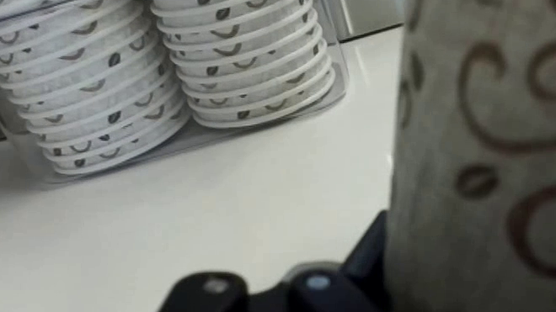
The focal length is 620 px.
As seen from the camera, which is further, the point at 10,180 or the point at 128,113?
the point at 10,180

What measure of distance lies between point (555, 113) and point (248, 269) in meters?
0.192

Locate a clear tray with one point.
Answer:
(182,142)

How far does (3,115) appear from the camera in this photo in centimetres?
38.6

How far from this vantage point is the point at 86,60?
0.350 m

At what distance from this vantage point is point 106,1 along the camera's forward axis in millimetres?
348

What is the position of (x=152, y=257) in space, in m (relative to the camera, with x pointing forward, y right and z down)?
(0.287, -0.054, 0.045)

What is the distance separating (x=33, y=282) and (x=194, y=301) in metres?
0.216

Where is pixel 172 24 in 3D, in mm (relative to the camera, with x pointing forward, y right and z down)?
(345, -55, -70)

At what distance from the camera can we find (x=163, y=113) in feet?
1.240

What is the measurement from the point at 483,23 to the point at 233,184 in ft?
0.831

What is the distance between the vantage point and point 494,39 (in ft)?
0.239

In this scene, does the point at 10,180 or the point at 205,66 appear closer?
the point at 205,66

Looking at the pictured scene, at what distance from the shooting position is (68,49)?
0.345m

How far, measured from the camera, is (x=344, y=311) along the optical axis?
0.350ft

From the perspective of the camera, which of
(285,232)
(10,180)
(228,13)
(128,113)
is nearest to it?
(285,232)

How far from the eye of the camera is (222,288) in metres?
0.117

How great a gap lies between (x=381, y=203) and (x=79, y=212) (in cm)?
17.7
